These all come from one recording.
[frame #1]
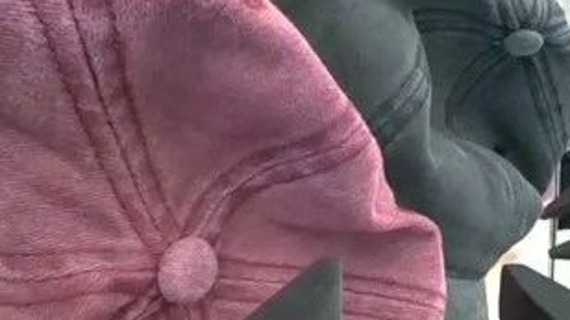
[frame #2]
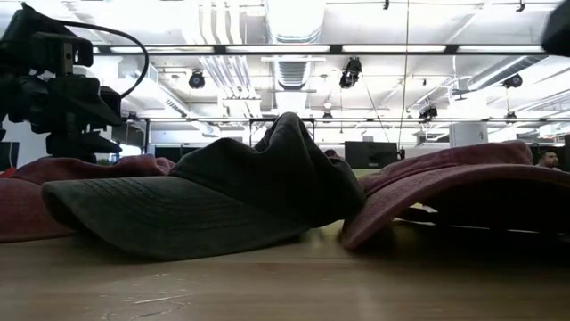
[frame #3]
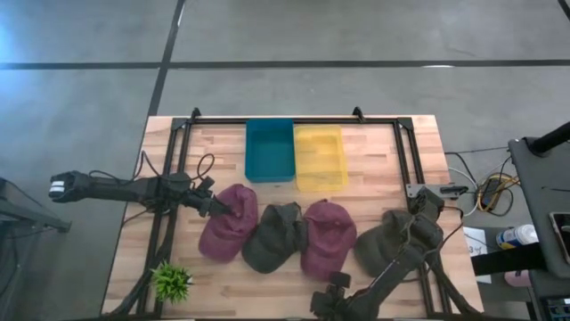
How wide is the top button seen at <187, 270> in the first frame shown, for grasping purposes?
To grasp the top button seen at <187, 270> in the first frame shown, the gripper must open about 1.4 cm.
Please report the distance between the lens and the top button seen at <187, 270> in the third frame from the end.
The depth of the top button seen at <187, 270> in the third frame from the end is 13.8 cm.
